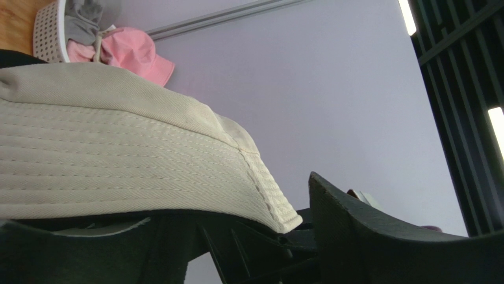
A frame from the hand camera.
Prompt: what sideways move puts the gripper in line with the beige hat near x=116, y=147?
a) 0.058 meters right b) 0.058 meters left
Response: b)

